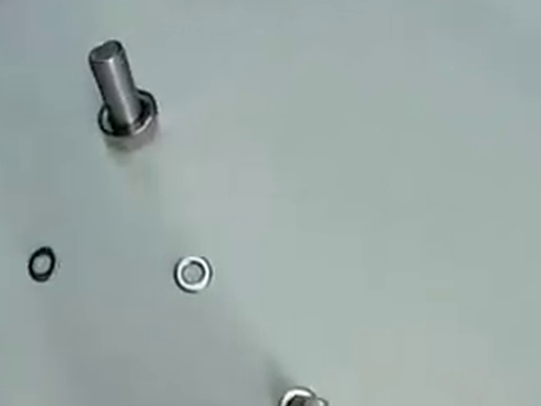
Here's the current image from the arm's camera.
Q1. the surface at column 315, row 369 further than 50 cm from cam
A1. no

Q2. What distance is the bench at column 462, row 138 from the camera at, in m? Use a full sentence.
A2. The bench at column 462, row 138 lies at roughly 0.262 m from the camera.

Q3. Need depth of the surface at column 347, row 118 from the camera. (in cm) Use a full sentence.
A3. In this image, the depth of the surface at column 347, row 118 is roughly 26.2 cm.

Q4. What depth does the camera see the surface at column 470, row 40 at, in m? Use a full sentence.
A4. The surface at column 470, row 40 appears at a camera distance of 0.315 m.

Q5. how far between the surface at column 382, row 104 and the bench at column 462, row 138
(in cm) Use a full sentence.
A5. The actual distance between the surface at column 382, row 104 and the bench at column 462, row 138 is close to 5.9 cm.

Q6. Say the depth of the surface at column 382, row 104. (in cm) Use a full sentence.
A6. In this image, the depth of the surface at column 382, row 104 is roughly 27.0 cm.

